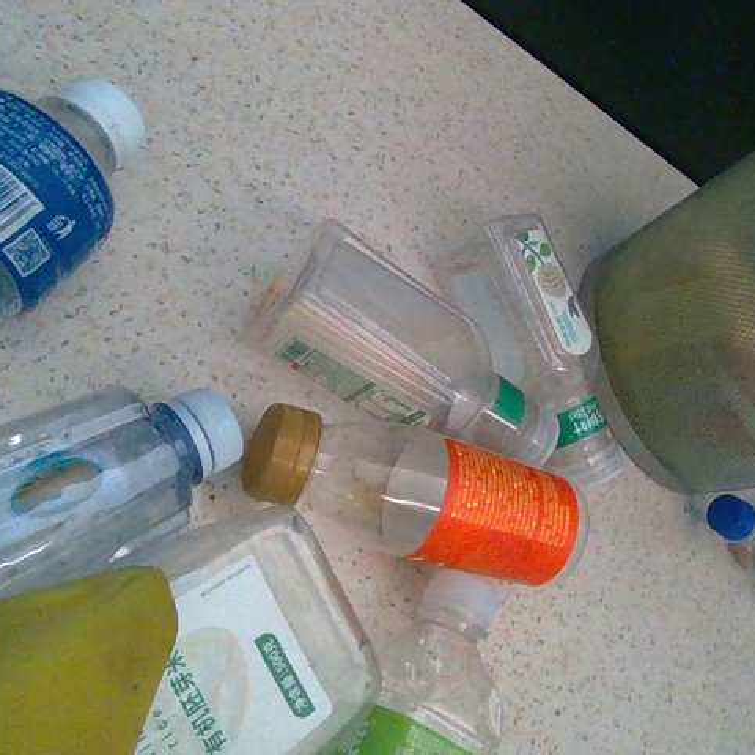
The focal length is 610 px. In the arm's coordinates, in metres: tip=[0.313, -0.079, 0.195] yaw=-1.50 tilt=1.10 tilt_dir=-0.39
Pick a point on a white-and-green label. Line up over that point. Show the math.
White-and-green label: at (260, 659)
Spot straight below the gripper: (193, 633)
Offset right in the image ~ 0.023 m
Offset up in the image ~ -0.007 m
Image right, in the arm's axes = (cos(yaw), sin(yaw)) = (cos(-1.50), sin(-1.50)) = (0.071, -0.997)
Image up, in the arm's axes = (-sin(yaw), cos(yaw)) = (0.997, 0.071)
Move = offset right * image right + offset up * image up = 0.023 * (0.071, -0.997) + (-0.007) * (0.997, 0.071) = (-0.005, -0.023) m
Target = tip + move = (0.313, -0.079) + (-0.005, -0.023) = (0.308, -0.102) m
Distance to move = sqrt((-0.005)**2 + (-0.023)**2) = 0.024 m
Lined up before moving (within 0.02 m)? 0.024 >= 0.02, so no
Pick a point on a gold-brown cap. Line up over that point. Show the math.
Gold-brown cap: at (283, 453)
Spot straight below the gripper: (193, 633)
Offset right in the image ~ 0.025 m
Offset up in the image ~ 0.065 m
Image right, in the arm's axes = (cos(yaw), sin(yaw)) = (cos(-1.50), sin(-1.50)) = (0.071, -0.997)
Image up, in the arm's axes = (-sin(yaw), cos(yaw)) = (0.997, 0.071)
Move = offset right * image right + offset up * image up = 0.025 * (0.071, -0.997) + 0.065 * (0.997, 0.071) = (0.067, -0.020) m
Target = tip + move = (0.313, -0.079) + (0.067, -0.020) = (0.380, -0.099) m
Distance to move = sqrt(0.067**2 + (-0.020)**2) = 0.070 m
Lined up before moving (within 0.02 m)? 0.070 >= 0.02, so no
